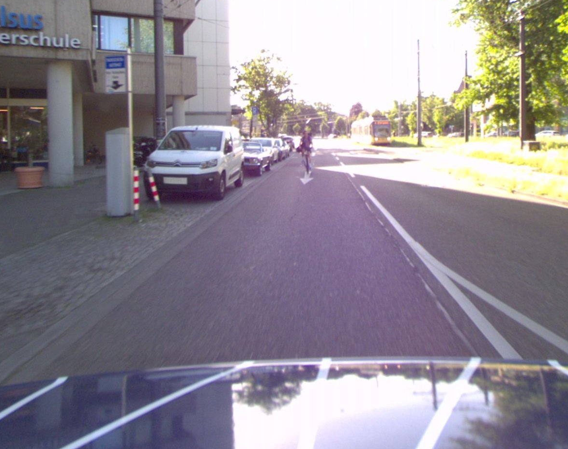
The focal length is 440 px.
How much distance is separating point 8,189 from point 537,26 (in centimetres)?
2542

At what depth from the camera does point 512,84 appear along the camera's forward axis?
2399 centimetres

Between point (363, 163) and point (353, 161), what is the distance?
229 centimetres

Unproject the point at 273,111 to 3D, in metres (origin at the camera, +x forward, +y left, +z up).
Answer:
(59.83, 1.19, 15.76)

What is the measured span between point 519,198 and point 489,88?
1751 centimetres

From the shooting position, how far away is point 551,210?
8918 millimetres

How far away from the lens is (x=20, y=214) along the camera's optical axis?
9.88 metres

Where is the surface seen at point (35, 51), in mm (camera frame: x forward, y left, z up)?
(11600, 6437, 4592)

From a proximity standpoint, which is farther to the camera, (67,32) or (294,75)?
(294,75)

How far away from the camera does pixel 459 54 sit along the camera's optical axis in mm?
28879

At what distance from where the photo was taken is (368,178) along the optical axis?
15.9 m

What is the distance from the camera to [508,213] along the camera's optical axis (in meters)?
8.67

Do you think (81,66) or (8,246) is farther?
(81,66)

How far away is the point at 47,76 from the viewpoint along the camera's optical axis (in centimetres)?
1452

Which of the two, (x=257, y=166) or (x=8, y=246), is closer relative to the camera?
(x=8, y=246)

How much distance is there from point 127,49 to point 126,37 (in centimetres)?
60

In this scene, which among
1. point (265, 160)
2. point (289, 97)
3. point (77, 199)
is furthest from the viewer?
point (289, 97)

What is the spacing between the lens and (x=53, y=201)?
37.8 feet

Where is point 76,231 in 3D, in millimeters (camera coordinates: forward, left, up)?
(8276, 3540, -36)

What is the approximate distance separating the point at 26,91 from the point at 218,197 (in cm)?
1324

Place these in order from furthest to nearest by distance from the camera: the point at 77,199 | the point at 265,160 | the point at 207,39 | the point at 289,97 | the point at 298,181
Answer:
the point at 289,97 > the point at 207,39 > the point at 265,160 > the point at 298,181 > the point at 77,199

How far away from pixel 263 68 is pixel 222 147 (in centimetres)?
4926

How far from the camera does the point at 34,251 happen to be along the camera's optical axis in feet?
22.8
